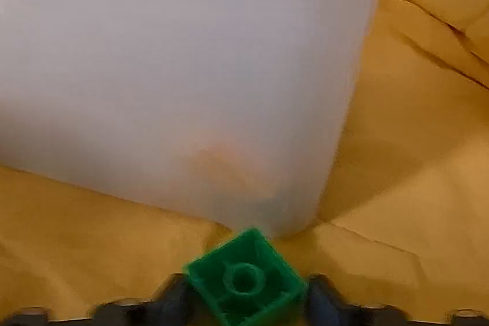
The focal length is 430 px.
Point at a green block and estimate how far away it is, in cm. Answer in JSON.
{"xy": [242, 280], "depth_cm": 13.9}
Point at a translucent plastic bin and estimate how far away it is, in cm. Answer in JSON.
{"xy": [139, 13], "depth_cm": 10.0}
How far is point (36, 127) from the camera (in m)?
0.16
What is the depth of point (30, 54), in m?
0.12
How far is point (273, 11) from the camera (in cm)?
9.2
